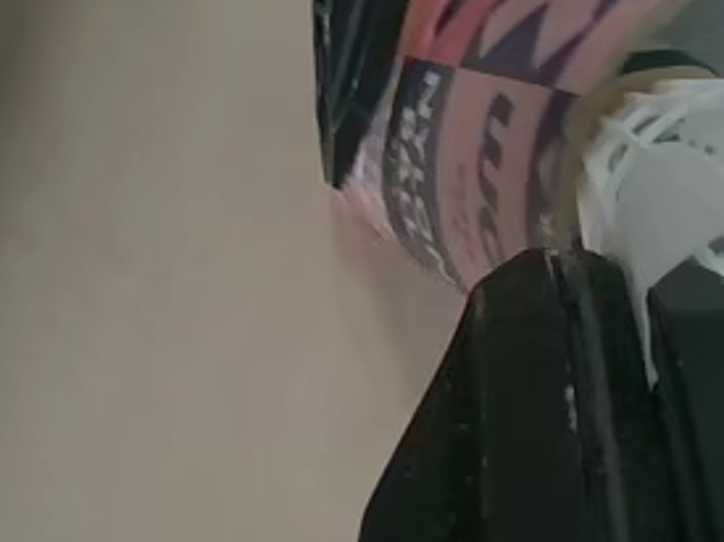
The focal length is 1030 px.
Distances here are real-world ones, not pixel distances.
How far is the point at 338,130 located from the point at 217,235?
0.135 feet

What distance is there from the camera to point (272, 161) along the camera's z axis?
252 millimetres

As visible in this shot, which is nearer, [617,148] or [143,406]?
[617,148]

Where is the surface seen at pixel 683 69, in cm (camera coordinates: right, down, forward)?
(4.1, -2.6, 12.8)

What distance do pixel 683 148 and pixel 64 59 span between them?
0.164 m

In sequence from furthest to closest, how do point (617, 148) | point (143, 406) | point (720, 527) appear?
point (143, 406) > point (617, 148) > point (720, 527)

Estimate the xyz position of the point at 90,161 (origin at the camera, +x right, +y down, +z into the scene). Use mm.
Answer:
(-58, -24, 231)

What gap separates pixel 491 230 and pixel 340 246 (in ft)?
0.340

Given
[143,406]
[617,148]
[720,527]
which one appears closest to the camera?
[720,527]

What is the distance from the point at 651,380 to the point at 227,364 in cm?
16.6

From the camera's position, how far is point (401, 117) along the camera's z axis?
0.607 ft

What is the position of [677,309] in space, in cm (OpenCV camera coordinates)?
(2.3, 0.3, 7.4)

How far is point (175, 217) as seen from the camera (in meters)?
0.236

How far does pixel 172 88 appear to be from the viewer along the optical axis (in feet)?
0.808

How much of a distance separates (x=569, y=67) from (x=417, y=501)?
79 mm

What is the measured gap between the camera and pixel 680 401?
0.067 m

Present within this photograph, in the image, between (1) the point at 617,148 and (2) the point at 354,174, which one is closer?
(1) the point at 617,148

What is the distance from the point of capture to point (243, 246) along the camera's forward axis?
0.241m

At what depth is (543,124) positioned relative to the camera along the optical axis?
5.24 inches

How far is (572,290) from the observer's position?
0.259ft

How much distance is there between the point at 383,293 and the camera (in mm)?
253

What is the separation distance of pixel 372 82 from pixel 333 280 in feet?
0.194
